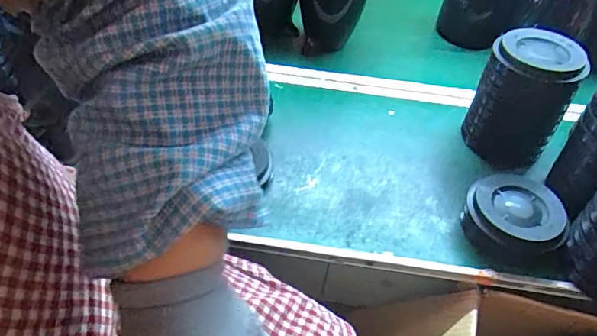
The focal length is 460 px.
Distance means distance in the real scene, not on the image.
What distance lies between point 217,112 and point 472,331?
17.59 inches

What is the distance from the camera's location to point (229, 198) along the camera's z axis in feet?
0.698

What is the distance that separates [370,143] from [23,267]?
0.551 metres

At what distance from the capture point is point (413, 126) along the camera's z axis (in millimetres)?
755

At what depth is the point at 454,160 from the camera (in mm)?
707

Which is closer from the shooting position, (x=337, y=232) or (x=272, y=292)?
(x=272, y=292)

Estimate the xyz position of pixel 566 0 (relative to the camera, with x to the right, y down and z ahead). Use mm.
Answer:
(486, -303, 837)

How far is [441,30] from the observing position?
1022 millimetres

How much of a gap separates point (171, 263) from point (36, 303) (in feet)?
0.284

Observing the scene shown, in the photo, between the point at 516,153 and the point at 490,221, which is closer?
the point at 490,221

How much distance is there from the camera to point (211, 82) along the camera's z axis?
0.232 metres

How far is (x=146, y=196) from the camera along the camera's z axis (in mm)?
210

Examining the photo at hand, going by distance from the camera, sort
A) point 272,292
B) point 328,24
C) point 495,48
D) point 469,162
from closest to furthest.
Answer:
point 272,292 < point 495,48 < point 469,162 < point 328,24

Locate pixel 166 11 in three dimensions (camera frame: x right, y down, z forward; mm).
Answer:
(-61, -72, 214)

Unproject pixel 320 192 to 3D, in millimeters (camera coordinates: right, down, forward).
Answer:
(30, 34, 638)

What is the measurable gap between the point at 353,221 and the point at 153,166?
42.5cm

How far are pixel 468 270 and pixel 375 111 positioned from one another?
1.016ft

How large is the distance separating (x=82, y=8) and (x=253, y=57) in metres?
0.082

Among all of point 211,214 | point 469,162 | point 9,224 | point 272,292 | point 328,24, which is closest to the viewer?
point 211,214

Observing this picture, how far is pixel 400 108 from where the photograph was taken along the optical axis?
775 millimetres

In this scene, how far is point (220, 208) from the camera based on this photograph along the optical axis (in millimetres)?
207

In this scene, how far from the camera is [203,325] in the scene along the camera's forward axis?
22.6 centimetres

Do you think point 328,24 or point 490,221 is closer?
point 490,221
